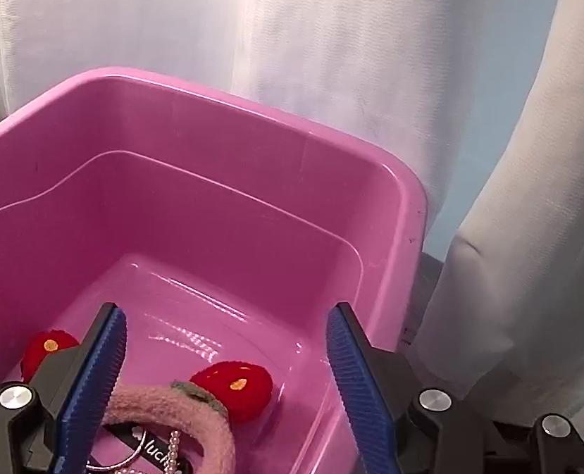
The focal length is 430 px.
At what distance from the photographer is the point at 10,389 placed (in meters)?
0.070

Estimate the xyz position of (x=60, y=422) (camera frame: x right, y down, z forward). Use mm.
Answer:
(-42, 36, 68)

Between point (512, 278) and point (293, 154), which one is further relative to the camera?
point (293, 154)

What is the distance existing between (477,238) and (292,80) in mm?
145

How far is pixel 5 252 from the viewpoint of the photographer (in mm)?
249

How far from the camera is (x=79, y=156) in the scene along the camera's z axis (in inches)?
11.18

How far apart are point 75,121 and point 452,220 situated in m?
0.258

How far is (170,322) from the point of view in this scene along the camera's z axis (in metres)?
0.354

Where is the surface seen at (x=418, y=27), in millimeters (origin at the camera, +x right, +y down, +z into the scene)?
(60, -92, 175)

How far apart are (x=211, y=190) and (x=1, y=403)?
0.250 m

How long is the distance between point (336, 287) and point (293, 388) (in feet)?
0.311

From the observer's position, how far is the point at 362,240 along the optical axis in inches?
10.55

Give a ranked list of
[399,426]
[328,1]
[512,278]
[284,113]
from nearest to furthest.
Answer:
[399,426]
[328,1]
[512,278]
[284,113]

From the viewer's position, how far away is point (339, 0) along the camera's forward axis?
0.193 meters

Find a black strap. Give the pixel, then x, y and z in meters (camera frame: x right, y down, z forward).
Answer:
(153,445), at (-0.095, 0.154, 0.281)

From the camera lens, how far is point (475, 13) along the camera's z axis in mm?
163

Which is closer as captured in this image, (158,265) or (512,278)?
(512,278)

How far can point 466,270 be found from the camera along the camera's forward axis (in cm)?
25.0
